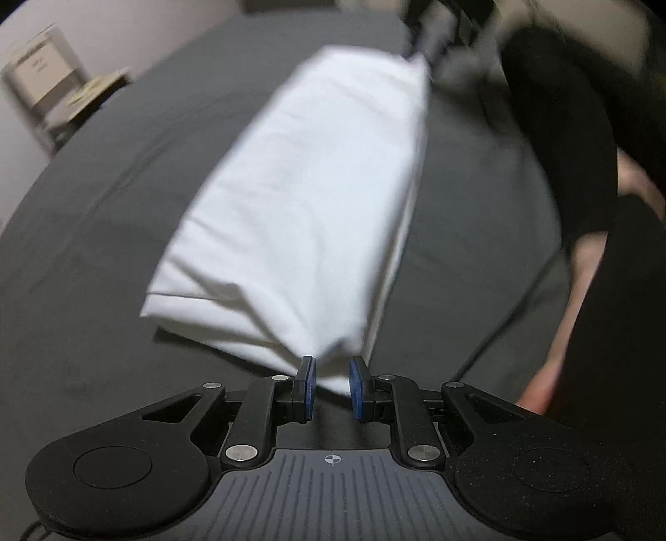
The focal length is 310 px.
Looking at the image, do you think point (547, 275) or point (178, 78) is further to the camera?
point (178, 78)

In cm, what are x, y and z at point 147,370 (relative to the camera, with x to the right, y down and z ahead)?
(-14.7, 7.1, 22.0)

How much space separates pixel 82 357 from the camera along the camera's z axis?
23.4 centimetres

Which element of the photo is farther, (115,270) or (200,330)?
(115,270)

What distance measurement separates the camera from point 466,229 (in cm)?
24.6

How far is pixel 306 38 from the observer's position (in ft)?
1.761

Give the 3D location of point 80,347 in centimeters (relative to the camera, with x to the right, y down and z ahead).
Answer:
(-24.9, 6.4, 23.9)

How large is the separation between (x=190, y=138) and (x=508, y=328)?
434 mm

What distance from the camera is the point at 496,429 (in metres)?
0.061

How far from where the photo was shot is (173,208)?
0.307 meters

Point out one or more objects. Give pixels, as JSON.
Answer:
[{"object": "black sleeve", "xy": [583, 167]}, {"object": "white garment", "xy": [304, 217]}]

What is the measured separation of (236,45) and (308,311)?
2.475 ft

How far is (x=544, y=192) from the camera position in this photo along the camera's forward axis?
0.841 ft

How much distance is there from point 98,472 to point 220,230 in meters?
0.197

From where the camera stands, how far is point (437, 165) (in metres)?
0.286

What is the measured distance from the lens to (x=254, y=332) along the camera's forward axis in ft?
0.619

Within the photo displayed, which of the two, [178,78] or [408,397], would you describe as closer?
[408,397]

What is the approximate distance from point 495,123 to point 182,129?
435mm
